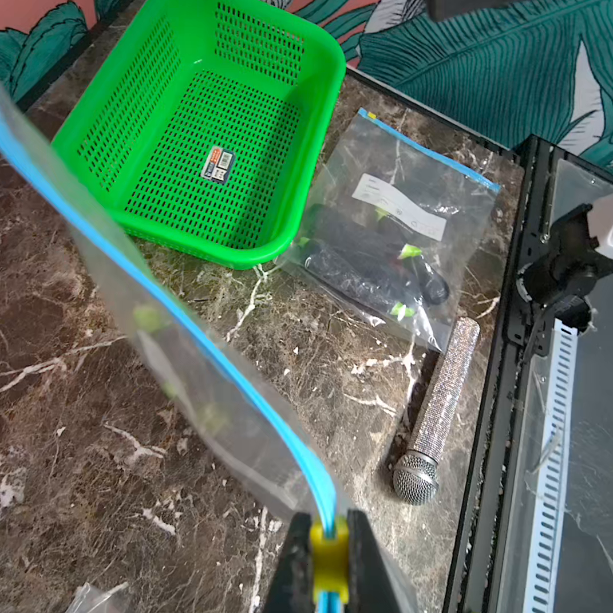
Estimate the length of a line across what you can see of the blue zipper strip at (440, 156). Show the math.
True size ≈ 26.6 cm
Edges: (358, 111), (500, 190)
Apparent size = √((500 - 358)² + (190 - 111)²) = 162 px
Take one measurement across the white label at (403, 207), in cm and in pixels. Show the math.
True size ≈ 13.7 cm
Edges: (359, 183), (444, 230)
Apparent size = √((444 - 359)² + (230 - 183)²) = 97 px
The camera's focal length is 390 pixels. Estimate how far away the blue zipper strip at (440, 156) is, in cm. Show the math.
Depth = focal length × true size / apparent size = 390 × 26.6 / 162 = 64.0 cm
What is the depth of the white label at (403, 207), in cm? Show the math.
Depth = focal length × true size / apparent size = 390 × 13.7 / 97 = 55.1 cm
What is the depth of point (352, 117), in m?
0.641
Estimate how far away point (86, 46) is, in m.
0.603
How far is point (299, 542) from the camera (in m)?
0.082
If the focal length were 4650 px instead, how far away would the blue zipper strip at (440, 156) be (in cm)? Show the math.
Depth = focal length × true size / apparent size = 4650 × 26.6 / 162 = 763.5 cm
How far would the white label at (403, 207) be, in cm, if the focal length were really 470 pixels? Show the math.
Depth = focal length × true size / apparent size = 470 × 13.7 / 97 = 66.4 cm
